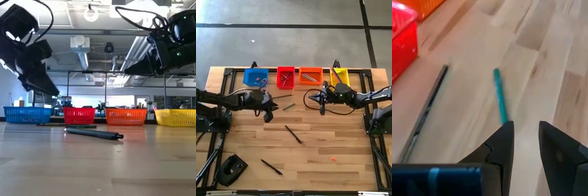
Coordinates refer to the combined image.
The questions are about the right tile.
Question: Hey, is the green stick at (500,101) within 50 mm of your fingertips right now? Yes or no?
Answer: No

